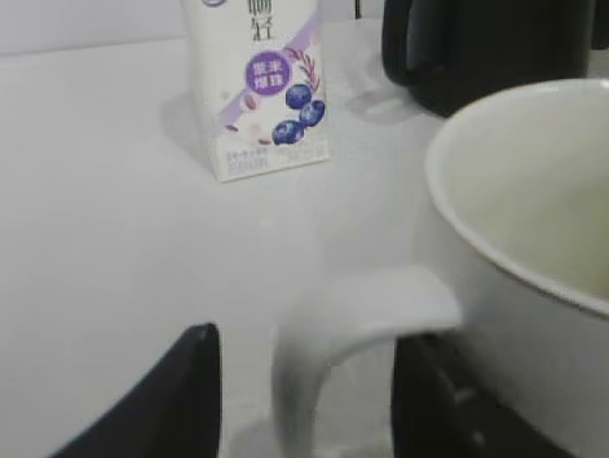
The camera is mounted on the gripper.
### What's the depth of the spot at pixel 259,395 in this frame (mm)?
~184 mm

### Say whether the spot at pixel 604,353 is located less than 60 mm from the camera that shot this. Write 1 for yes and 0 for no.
0

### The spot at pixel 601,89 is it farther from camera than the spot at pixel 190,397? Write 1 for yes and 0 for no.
1

